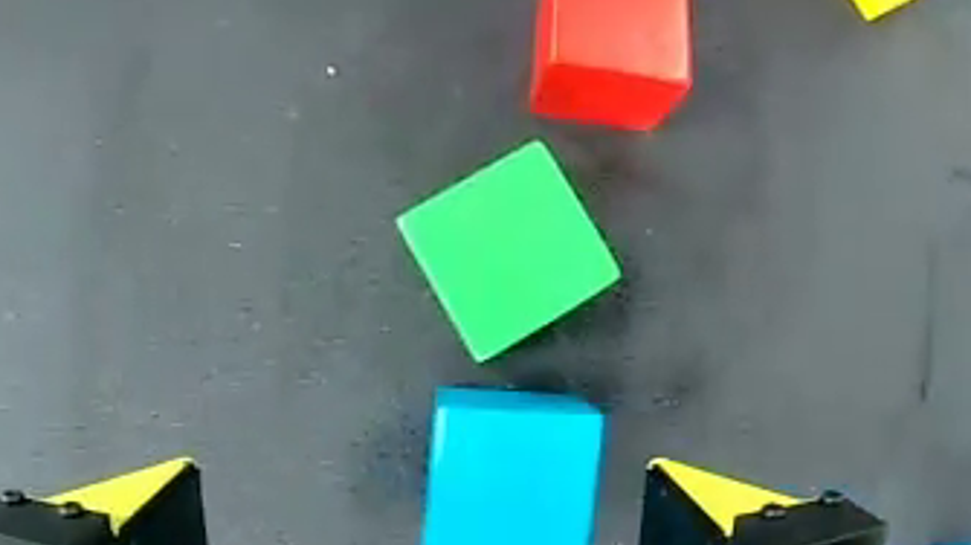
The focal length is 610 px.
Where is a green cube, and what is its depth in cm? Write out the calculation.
Location: (505, 244)
Edges: (437, 291), (583, 208)
Apparent span = sqrt((583 - 437)**2 + (291 - 208)**2) = 168 px
Real span ~ 2.9 cm
Depth = focal length * real span / apparent span = 610 * 2.9 / 168 = 10.5 cm
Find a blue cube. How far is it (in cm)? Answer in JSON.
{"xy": [514, 465], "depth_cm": 9.9}
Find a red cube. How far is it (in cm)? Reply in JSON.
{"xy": [615, 7], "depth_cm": 11.1}
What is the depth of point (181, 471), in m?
0.10
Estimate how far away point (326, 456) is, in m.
0.13
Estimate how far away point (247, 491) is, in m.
0.13
